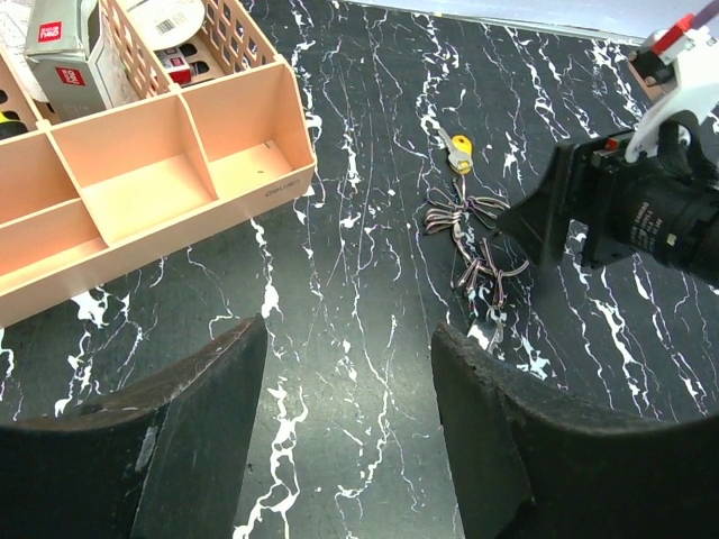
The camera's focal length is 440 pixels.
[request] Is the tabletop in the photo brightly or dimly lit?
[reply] Fairly brightly lit
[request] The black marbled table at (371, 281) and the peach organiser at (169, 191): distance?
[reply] Taking depth into account, the black marbled table at (371, 281) and the peach organiser at (169, 191) are 171 mm apart.
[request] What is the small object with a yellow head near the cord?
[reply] A key
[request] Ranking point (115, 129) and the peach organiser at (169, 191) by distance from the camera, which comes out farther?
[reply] Given point (115, 129) and the peach organiser at (169, 191), the farther one from the lens is the peach organiser at (169, 191).
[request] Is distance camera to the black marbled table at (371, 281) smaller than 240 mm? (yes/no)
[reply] No
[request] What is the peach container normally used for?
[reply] It is used for storing and sorting small items.
